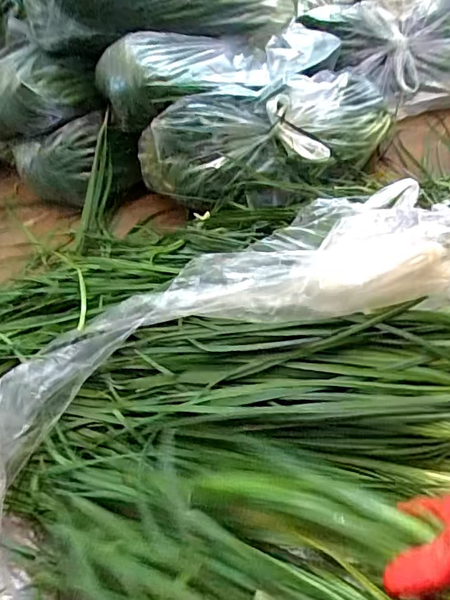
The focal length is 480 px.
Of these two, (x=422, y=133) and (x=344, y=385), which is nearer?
(x=344, y=385)

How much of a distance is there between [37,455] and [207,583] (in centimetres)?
25.3

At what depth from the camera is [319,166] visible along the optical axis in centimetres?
76.3

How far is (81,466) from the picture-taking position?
1.553ft

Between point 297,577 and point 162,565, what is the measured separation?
9.9 cm

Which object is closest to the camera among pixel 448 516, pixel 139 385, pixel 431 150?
pixel 448 516

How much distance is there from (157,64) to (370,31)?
47.7 centimetres

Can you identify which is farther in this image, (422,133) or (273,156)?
(422,133)

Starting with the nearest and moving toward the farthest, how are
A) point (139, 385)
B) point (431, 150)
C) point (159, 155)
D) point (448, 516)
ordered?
point (448, 516), point (139, 385), point (159, 155), point (431, 150)

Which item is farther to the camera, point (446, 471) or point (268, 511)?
point (446, 471)

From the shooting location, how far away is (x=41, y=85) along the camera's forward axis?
2.454ft

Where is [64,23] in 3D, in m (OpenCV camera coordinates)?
(-0.253, -0.435, 0.742)

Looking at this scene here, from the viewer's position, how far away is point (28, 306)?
2.034ft

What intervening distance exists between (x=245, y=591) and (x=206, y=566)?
0.108ft

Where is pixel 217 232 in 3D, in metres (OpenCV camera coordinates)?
(-0.010, -0.096, 0.683)

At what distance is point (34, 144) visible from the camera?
2.537ft

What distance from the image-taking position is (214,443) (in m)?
0.488

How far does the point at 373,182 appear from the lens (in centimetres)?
76.2

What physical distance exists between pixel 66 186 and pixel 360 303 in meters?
0.539

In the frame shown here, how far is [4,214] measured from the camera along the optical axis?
2.798ft

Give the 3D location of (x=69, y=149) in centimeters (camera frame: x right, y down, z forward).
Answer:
(-25.5, -24.9, 78.3)

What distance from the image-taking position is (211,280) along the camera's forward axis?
0.541 m

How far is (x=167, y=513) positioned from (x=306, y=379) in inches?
7.23
